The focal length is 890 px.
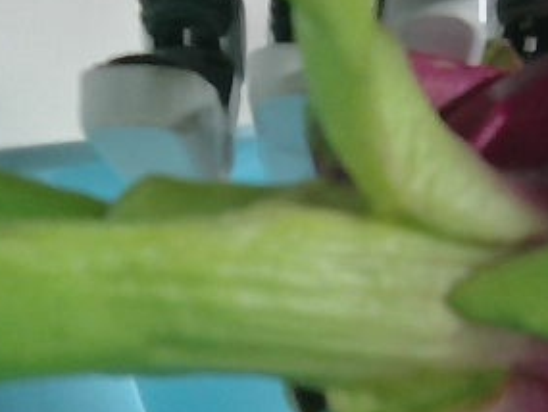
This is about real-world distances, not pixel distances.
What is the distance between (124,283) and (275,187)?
2.4cm

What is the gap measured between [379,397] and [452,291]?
0.053 ft

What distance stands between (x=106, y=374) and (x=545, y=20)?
99 mm

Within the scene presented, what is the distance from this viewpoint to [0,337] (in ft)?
0.27

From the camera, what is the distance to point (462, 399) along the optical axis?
100mm

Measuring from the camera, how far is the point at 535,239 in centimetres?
9.6

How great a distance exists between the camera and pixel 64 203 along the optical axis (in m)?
0.11

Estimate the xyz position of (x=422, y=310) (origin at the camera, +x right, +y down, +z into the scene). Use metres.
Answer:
(0.015, 0.011, 0.092)

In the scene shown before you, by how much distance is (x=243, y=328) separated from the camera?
0.09m

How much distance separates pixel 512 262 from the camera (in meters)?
0.09

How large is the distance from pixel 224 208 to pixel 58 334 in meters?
0.02

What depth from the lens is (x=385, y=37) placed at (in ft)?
0.29

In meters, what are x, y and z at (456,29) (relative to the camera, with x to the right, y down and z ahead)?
(0.029, -0.028, 0.140)

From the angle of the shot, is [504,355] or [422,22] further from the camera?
[422,22]

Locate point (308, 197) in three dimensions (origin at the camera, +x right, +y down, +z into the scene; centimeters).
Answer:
(0.4, -0.1, 9.9)

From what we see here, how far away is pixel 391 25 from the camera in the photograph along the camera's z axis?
14.3 cm

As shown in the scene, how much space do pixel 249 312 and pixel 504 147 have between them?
0.04 m

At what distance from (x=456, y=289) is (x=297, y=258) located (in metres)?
0.02

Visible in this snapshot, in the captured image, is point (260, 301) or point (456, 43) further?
point (456, 43)

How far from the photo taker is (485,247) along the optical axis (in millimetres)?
95
